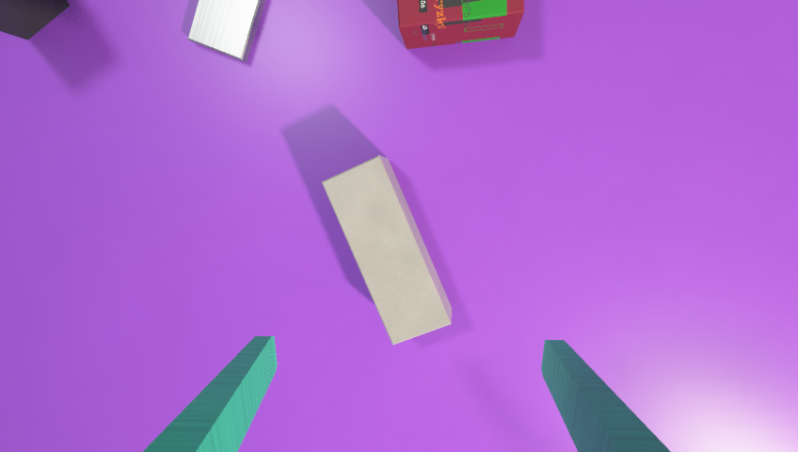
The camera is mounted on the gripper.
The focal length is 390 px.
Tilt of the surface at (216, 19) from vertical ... 90°
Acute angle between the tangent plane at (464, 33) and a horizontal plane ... 90°
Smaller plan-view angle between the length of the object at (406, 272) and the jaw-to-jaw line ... 66°
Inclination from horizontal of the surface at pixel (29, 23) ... 90°
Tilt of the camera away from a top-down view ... 10°
